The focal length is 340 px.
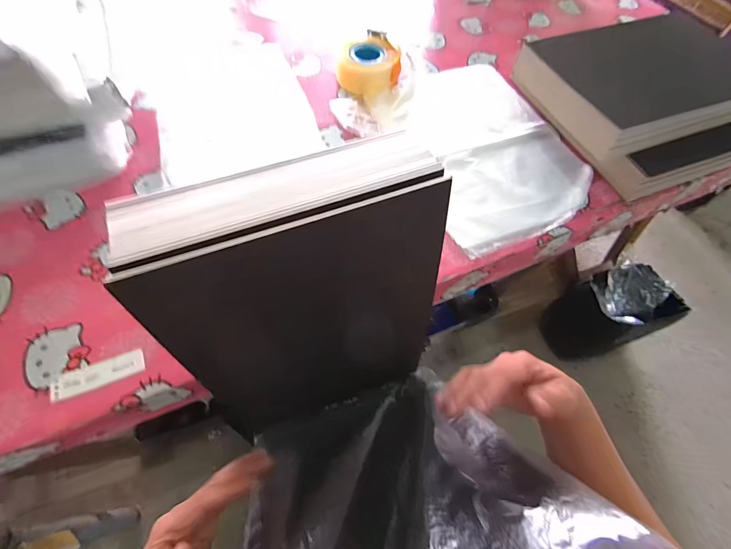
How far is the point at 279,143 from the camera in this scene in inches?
24.61

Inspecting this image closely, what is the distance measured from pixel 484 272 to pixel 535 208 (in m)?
0.15

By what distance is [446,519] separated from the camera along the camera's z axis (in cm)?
25.3

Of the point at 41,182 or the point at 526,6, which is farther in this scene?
the point at 526,6

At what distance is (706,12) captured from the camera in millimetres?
1347

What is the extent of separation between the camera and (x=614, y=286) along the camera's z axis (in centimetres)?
109.8

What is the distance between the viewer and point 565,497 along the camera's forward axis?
0.24m

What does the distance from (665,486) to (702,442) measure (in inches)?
7.75

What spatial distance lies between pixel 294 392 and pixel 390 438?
162 mm

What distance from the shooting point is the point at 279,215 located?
0.890 feet

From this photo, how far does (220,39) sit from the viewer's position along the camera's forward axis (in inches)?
32.37

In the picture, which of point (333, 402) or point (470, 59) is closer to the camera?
point (333, 402)

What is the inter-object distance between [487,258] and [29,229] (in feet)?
2.33

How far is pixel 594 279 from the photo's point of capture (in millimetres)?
1130

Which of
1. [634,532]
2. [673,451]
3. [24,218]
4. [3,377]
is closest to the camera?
[634,532]

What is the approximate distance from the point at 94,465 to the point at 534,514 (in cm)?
129.0

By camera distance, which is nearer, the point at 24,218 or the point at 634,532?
the point at 634,532

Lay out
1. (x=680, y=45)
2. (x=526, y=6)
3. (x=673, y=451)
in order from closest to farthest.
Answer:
(x=680, y=45) < (x=526, y=6) < (x=673, y=451)

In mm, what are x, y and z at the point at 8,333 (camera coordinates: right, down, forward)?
(-471, 77, 444)

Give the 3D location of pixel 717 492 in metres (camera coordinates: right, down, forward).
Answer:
(1.179, 0.728, 1.127)

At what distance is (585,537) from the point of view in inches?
8.35

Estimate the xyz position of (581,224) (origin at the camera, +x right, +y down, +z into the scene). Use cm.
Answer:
(36.8, -8.5, 57.6)

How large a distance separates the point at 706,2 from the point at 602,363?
1.48 m
